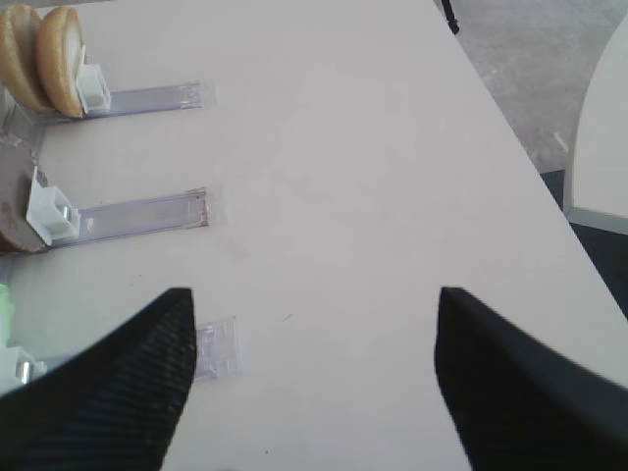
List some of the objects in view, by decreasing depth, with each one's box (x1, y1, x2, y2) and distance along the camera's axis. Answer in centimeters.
1. clear plastic strip: [28, 80, 216, 125]; 48.8 cm
2. white round table: [564, 19, 628, 235]; 48.2 cm
3. white plastic block: [76, 45, 112, 114]; 45.5 cm
4. bread bun: [0, 4, 54, 112]; 40.7 cm
5. clear plastic strip: [51, 188, 209, 248]; 40.3 cm
6. bread bun: [35, 6, 83, 118]; 40.2 cm
7. white plastic block: [26, 167, 80, 246]; 35.5 cm
8. brown object: [0, 145, 47, 255]; 34.2 cm
9. clear plastic strip: [41, 317, 241, 382]; 33.2 cm
10. light green object: [0, 284, 15, 346]; 31.1 cm
11. white plastic block: [0, 346, 47, 395]; 28.9 cm

